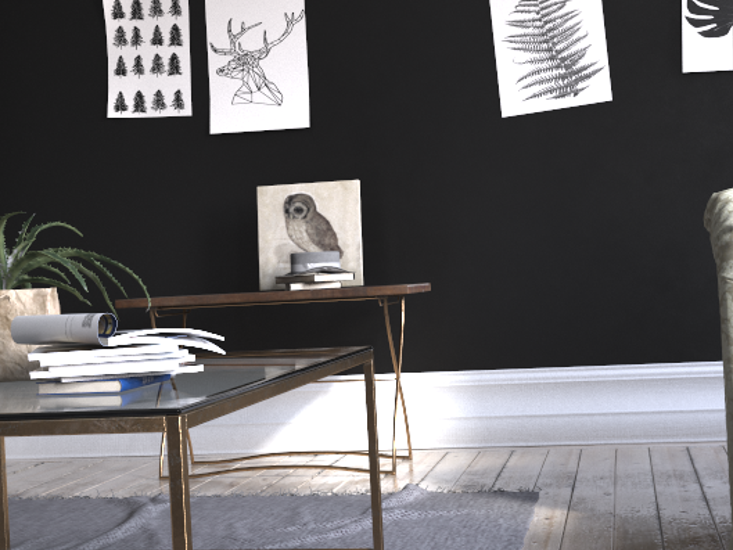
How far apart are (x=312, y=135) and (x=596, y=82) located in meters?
1.25

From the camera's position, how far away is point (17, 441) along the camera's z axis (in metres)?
5.67

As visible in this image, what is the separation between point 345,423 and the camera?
5362 mm

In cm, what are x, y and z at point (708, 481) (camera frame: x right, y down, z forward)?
(116, 70, 414)

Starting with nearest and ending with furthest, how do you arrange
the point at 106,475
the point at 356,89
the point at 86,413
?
the point at 86,413
the point at 106,475
the point at 356,89

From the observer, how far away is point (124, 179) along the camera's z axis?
5.60m

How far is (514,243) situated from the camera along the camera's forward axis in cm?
523

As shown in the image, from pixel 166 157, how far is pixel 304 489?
1.86 m

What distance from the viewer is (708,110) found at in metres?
5.07

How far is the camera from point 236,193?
5.48 meters

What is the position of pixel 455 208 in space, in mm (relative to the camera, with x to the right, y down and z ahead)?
(382, -286, 5287)

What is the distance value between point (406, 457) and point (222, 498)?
0.96 meters

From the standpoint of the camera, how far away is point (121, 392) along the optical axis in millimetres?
2155

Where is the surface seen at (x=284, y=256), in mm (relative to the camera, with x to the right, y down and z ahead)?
(-340, -75, 5117)

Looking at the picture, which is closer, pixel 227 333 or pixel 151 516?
pixel 151 516

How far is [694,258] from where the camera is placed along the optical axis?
5086 mm

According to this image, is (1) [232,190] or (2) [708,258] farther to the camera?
(1) [232,190]

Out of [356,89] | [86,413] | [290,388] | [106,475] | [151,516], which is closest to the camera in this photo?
[86,413]

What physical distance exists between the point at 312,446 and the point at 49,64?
6.98ft

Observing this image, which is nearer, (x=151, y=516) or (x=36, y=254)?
(x=36, y=254)

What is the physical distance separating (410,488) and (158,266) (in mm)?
1979

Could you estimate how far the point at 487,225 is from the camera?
17.3ft

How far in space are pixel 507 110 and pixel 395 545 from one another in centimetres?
241
